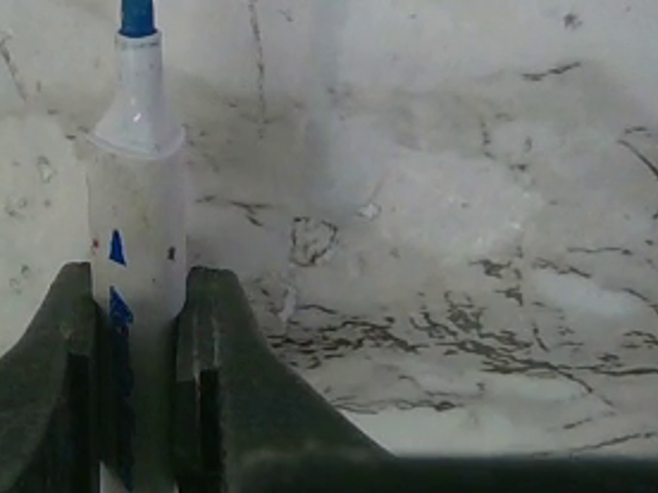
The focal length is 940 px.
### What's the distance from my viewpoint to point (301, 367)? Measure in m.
0.162 meters

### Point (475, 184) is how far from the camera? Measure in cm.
15.1 centimeters

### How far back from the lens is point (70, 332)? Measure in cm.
11.0 centimeters

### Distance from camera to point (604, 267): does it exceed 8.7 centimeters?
yes

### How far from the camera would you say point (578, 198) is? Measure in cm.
15.2 centimeters

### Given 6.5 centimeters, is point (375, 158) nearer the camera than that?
no

